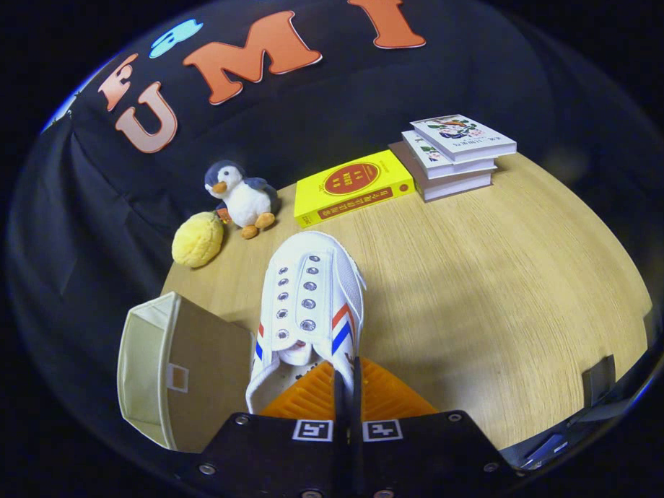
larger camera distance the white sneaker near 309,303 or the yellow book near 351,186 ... The yellow book.
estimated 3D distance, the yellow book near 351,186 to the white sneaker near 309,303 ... 15.6 in.
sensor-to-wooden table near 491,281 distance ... 10.5 in.
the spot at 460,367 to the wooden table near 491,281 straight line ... 5.5 in.
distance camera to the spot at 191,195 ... 32.8 in.
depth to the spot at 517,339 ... 7.9 in.
